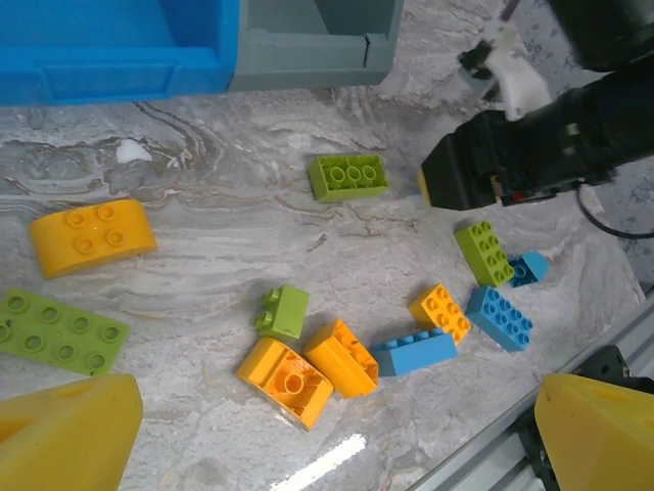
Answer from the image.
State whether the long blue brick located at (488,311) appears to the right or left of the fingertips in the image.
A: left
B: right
B
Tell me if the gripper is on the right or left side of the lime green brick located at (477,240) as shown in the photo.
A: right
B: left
B
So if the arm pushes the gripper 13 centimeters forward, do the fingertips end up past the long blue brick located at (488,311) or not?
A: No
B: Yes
A
